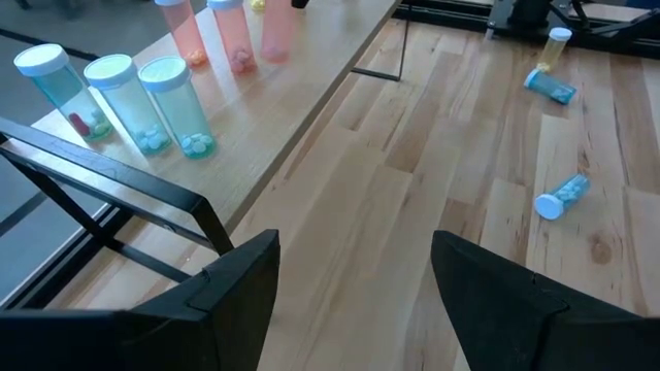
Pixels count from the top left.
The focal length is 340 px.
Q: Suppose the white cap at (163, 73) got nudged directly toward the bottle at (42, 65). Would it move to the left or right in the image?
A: left
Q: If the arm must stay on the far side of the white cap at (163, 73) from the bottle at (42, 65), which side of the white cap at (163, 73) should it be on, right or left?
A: right
